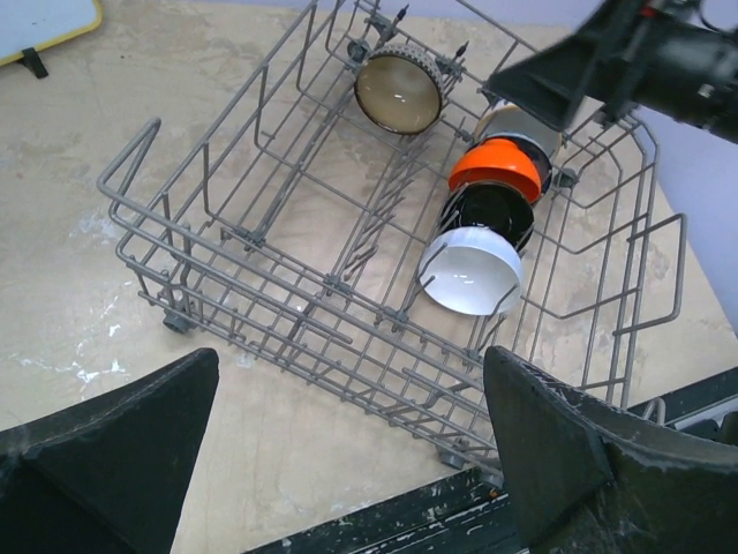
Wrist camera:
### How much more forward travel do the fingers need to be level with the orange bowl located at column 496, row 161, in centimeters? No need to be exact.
37 cm

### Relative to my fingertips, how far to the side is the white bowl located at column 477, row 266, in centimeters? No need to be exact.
13 cm right

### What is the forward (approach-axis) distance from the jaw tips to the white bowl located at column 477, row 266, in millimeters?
272 mm

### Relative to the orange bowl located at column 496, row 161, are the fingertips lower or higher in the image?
Lower

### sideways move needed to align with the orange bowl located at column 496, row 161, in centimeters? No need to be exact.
15 cm right

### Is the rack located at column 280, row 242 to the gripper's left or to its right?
Left

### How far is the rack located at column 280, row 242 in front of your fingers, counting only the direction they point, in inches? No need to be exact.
13 in

